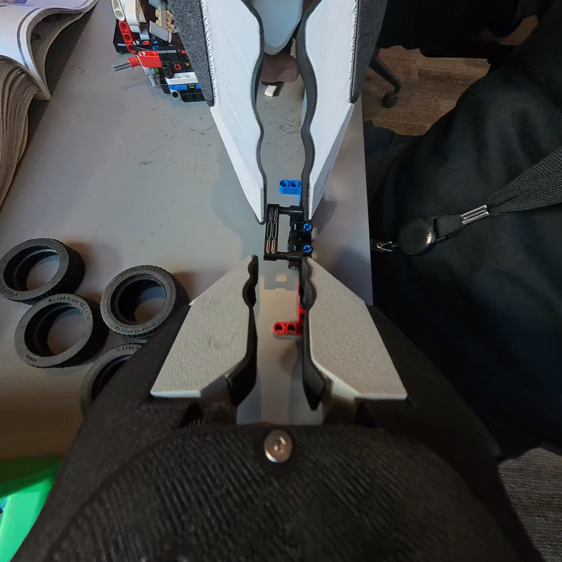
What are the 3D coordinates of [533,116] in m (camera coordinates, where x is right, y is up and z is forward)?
(0.160, 0.105, 0.149)

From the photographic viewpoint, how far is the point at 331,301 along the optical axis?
3.82 inches

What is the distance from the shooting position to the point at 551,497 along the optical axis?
699mm

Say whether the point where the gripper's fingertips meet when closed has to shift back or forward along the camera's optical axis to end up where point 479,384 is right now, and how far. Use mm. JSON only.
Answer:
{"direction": "forward", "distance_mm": 40}

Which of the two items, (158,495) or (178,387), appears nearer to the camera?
(158,495)

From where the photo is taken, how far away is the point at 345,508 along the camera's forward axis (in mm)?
42

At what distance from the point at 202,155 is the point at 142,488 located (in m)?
0.217

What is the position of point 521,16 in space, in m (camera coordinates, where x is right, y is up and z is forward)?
(0.234, 0.258, 0.229)

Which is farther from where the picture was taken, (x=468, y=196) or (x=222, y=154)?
(x=222, y=154)

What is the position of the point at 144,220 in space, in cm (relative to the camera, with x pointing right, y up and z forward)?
(-10.3, 4.6, 17.7)

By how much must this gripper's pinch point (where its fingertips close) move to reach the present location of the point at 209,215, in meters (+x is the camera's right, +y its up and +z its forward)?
(-0.055, 0.035, 0.029)

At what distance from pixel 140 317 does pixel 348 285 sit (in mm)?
142

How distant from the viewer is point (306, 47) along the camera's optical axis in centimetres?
11.0

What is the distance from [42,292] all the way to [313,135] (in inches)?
7.11

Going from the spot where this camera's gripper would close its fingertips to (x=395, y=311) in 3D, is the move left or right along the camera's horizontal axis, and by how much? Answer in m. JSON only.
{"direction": "right", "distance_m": 0.113}

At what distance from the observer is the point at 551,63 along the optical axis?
0.484 feet

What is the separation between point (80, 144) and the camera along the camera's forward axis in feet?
0.647

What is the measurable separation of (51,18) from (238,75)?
26.5 centimetres

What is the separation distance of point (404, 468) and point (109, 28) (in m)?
0.419

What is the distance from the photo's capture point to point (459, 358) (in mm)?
192

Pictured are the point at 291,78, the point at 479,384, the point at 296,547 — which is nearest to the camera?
the point at 296,547

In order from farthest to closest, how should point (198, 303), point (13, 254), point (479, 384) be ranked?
point (479, 384) > point (13, 254) > point (198, 303)

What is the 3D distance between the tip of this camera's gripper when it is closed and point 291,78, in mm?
133

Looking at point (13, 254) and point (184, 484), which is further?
point (13, 254)

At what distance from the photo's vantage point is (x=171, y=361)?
0.072 meters

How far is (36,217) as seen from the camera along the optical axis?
17.3 cm

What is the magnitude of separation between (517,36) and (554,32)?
17.8cm
